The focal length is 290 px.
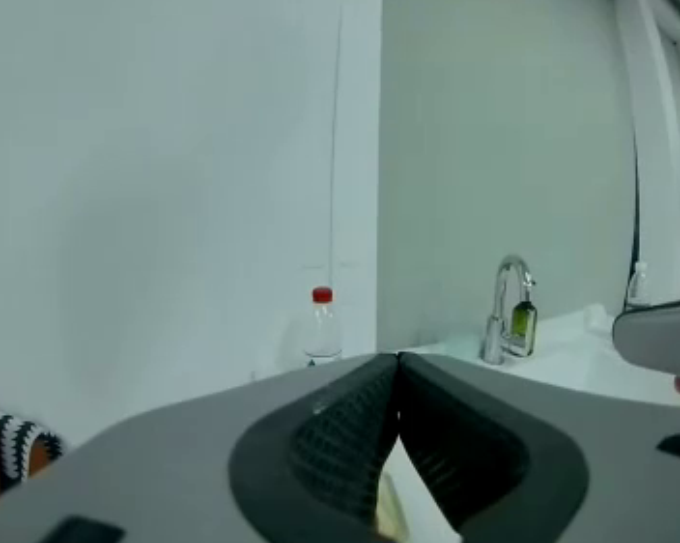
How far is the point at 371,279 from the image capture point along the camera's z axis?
628 mm

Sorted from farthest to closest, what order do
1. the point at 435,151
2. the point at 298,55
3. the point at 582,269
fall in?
the point at 582,269, the point at 435,151, the point at 298,55

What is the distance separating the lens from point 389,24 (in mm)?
685

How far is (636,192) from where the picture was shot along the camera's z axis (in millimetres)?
1138

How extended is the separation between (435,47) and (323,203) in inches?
26.58

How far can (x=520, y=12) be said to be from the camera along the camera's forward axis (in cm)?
76.2

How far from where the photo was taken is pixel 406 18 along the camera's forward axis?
0.689 metres

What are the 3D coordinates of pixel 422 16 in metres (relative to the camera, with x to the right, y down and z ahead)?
(0.237, -0.821, 0.695)

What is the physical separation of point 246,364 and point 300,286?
0.651 feet

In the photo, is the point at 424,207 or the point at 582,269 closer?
the point at 424,207

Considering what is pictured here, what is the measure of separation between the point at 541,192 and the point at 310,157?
35.69 inches

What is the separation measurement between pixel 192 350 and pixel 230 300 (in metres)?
0.136

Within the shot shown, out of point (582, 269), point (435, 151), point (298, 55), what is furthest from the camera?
point (582, 269)

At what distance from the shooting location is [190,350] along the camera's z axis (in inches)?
23.22

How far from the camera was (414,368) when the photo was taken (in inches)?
3.82

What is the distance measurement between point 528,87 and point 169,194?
1.222m

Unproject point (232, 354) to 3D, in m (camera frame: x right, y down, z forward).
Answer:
(-0.220, 0.172, 0.605)

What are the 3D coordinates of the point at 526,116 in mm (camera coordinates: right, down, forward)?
(688, -567, 844)

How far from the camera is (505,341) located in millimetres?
627

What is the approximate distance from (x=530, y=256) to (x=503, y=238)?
16.7 centimetres

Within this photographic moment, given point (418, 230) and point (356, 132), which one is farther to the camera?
point (418, 230)

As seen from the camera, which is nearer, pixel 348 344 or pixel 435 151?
pixel 348 344

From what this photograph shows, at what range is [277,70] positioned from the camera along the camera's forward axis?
0.515 m
